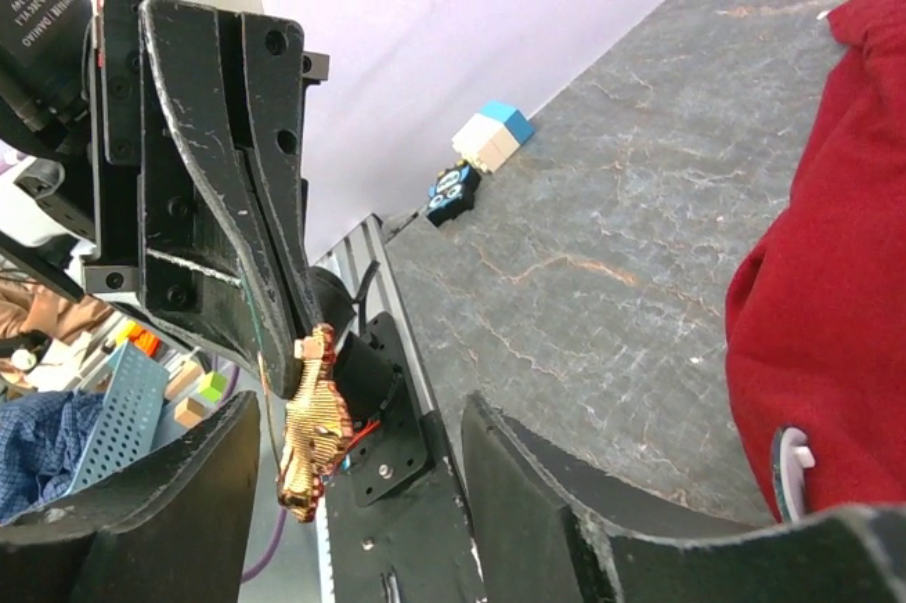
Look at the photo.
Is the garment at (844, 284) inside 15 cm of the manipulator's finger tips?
no

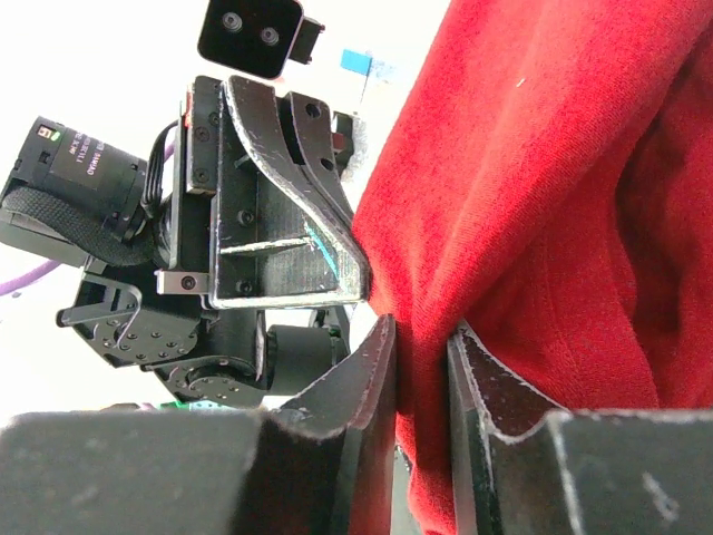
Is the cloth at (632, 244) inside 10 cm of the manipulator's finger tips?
yes

